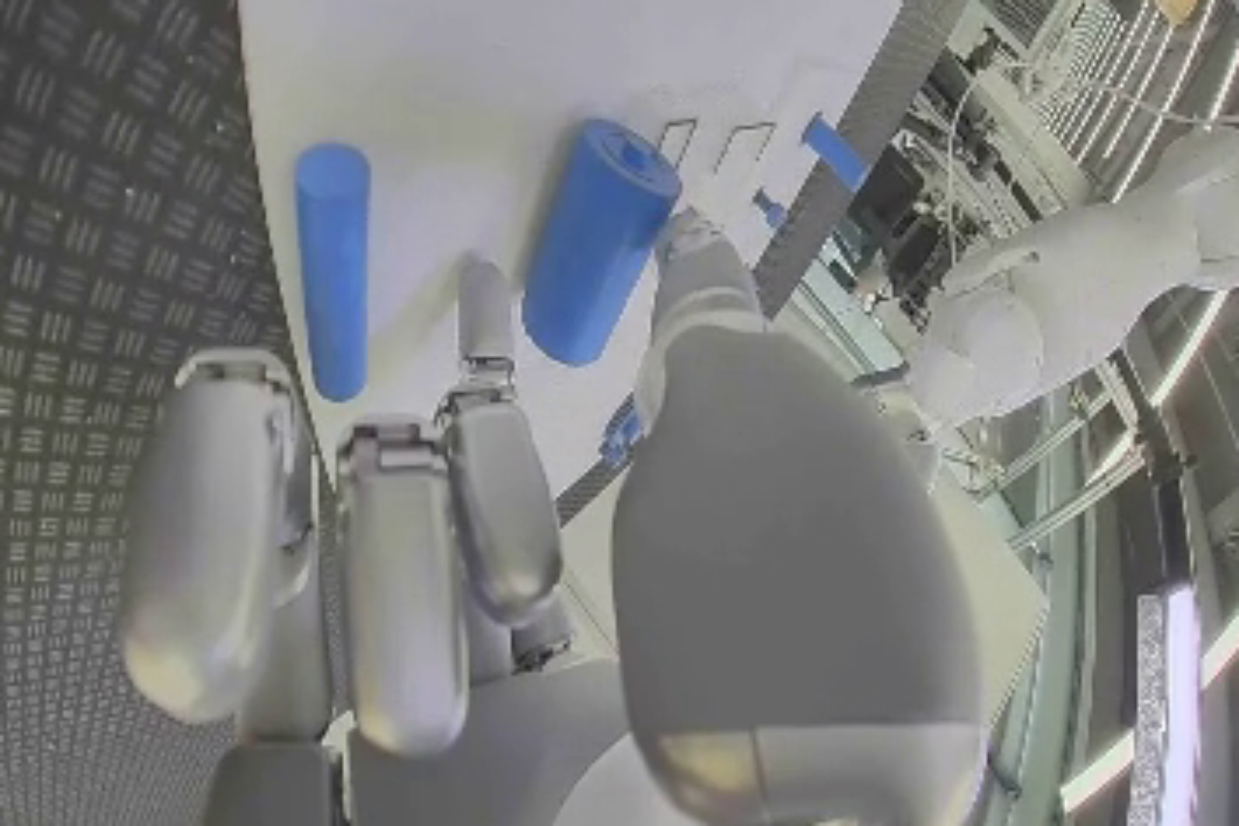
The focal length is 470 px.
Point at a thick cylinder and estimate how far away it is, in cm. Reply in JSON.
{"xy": [603, 236], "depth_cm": 13.2}
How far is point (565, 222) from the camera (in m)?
0.14
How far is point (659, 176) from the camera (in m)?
0.13
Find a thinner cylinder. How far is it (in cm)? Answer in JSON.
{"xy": [334, 267], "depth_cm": 8.4}
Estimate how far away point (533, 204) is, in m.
0.14
